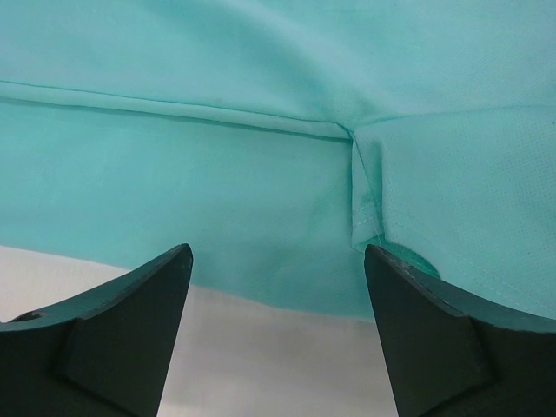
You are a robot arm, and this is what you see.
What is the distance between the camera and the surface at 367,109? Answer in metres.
0.168 metres.

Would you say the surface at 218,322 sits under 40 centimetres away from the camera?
Yes.

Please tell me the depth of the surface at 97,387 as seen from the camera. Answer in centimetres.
8.1 centimetres.

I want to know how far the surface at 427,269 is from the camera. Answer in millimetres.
154 millimetres.

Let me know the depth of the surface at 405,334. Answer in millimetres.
106 millimetres.

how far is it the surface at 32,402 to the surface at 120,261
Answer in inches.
5.2 inches.

